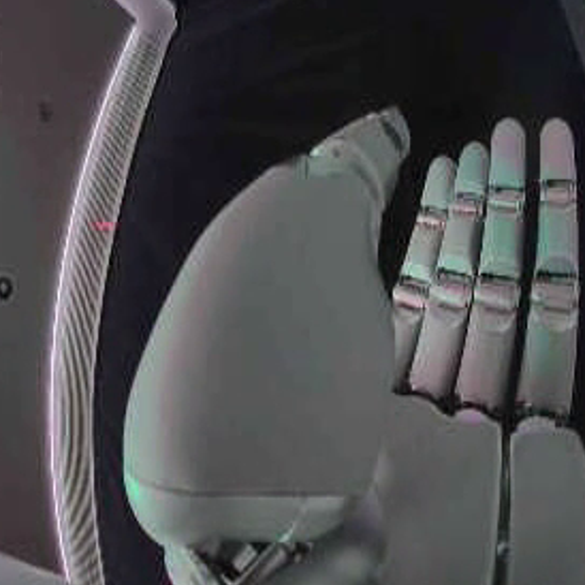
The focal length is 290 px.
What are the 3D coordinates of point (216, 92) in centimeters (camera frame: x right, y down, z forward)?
(-28.6, -54.1, 90.3)

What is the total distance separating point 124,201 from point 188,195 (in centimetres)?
52.6

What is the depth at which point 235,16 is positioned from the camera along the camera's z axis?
36.19 inches

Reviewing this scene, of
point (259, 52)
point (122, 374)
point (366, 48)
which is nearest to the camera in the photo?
point (366, 48)

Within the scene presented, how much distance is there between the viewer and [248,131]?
78.0 centimetres

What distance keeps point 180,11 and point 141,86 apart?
43.6 cm

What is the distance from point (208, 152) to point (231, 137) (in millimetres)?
105

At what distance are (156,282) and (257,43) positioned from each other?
731 millimetres

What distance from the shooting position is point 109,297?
1.187 metres

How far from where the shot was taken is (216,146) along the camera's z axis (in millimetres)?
856

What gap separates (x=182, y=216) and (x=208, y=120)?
27.5 cm

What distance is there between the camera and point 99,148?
3.711ft

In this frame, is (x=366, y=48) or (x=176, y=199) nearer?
(x=366, y=48)

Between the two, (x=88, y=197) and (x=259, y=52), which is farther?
(x=88, y=197)

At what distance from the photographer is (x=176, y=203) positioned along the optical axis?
3.097ft

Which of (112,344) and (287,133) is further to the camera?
(112,344)

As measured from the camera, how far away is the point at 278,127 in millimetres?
715

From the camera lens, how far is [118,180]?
1.199m

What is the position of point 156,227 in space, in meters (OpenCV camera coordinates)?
(-0.499, -0.171, 1.002)

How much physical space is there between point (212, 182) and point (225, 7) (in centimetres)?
70.2

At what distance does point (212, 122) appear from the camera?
88.8cm

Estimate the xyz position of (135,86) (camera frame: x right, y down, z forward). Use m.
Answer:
(-0.811, -0.752, 1.178)

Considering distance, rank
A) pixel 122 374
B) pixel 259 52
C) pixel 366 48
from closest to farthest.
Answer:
pixel 366 48 → pixel 259 52 → pixel 122 374
